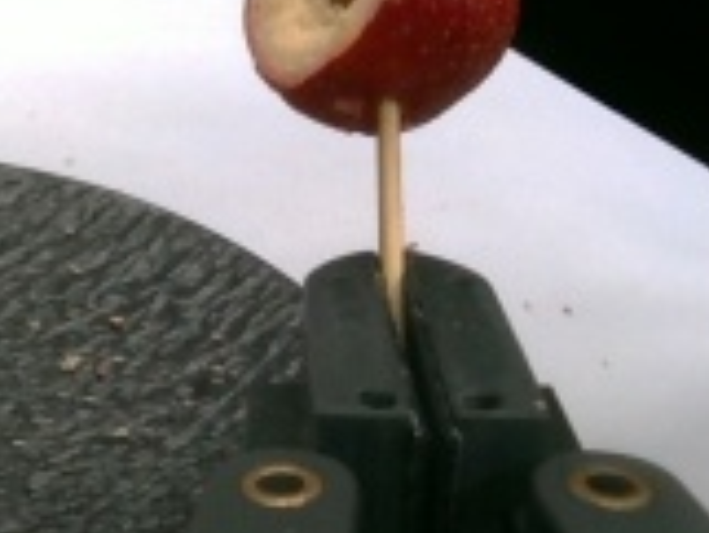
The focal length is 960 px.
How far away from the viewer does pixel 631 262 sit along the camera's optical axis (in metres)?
0.367

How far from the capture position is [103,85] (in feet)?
1.172

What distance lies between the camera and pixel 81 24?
40.1 centimetres

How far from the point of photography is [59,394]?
0.674 feet

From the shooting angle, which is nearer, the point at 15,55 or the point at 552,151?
the point at 15,55

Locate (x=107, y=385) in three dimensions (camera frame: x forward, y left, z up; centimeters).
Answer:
(21.2, 5.6, -2.7)

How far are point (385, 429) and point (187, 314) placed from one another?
16.1cm

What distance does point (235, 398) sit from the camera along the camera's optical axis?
21.6 centimetres

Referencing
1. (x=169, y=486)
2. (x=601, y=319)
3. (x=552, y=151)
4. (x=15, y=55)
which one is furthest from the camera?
(x=552, y=151)

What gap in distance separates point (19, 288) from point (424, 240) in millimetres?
151

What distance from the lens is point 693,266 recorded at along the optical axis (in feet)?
1.237

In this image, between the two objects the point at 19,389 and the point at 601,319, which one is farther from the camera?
the point at 601,319

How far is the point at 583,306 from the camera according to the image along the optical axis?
1.079 ft

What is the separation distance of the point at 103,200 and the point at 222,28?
0.691ft

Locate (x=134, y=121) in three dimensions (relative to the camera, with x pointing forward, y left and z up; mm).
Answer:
(343, 80, 53)

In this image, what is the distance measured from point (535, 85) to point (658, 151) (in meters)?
0.072

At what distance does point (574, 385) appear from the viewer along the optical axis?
287 mm
